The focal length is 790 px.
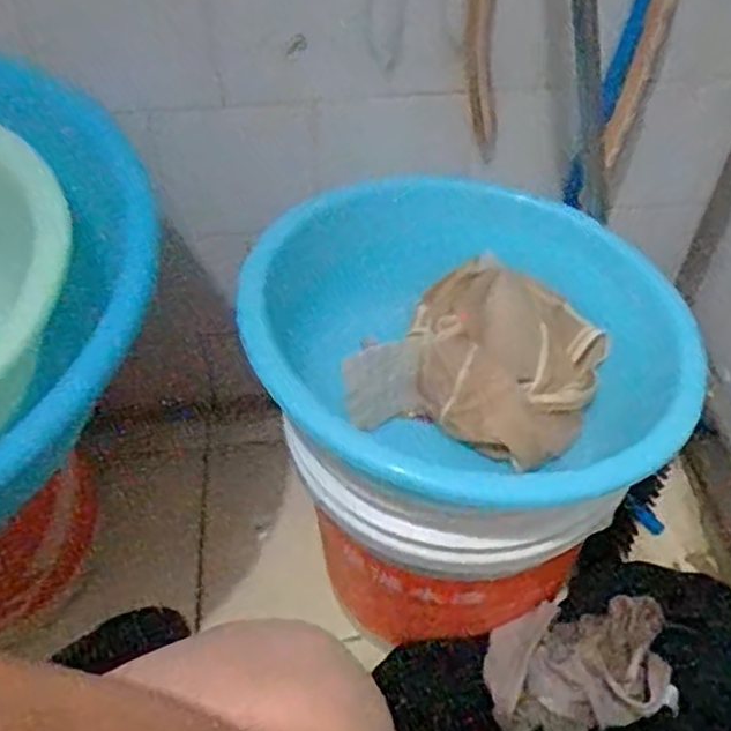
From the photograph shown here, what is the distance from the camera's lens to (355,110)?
2.477 feet

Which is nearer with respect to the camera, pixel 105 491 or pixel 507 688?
pixel 507 688

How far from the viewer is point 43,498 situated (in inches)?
34.25

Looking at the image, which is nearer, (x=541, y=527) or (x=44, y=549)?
(x=541, y=527)

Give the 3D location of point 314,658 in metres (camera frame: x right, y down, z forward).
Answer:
(-0.025, 0.143, 0.392)

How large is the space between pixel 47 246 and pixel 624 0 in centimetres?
56.8

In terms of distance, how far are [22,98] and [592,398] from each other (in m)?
0.513

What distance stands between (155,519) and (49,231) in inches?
13.48

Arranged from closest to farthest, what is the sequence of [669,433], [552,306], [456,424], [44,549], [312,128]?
[669,433], [456,424], [552,306], [312,128], [44,549]

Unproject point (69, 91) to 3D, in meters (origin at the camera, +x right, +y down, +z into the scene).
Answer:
(-0.232, -0.215, 0.613)

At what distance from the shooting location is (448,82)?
2.390ft

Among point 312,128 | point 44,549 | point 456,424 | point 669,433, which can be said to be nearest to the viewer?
point 669,433

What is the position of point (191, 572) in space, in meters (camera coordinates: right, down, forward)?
(-0.202, 0.239, 0.928)

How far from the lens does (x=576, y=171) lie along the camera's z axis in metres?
0.718

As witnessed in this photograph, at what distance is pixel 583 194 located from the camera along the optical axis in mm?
735

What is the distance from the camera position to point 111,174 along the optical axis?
0.712 m

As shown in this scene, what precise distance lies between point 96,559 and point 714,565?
0.697 meters

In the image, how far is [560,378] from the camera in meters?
0.650

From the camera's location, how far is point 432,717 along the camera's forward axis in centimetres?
80.8

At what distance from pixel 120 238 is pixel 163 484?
0.278 meters

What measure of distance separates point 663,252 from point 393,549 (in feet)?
1.612

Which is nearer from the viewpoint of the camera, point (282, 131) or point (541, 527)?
point (541, 527)

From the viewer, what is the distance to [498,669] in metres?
0.724
